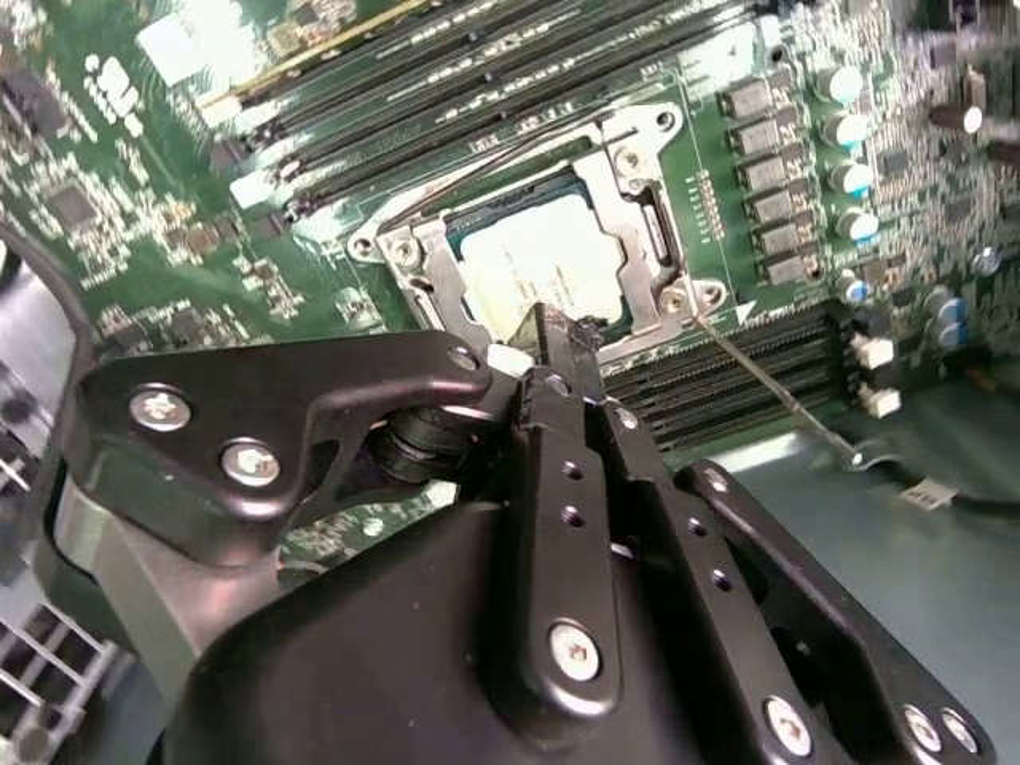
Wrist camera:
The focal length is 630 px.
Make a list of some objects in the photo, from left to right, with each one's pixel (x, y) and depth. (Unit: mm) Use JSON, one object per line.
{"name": "green motherboard", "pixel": [206, 172], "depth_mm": 180}
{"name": "black RAM slot", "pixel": [327, 192], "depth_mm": 180}
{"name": "black RAM slot", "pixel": [367, 83], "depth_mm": 166}
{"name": "black RAM slot", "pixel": [408, 58], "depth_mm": 163}
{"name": "metal CPU socket bracket", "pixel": [622, 177], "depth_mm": 178}
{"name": "black RAM slot", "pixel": [697, 396], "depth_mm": 217}

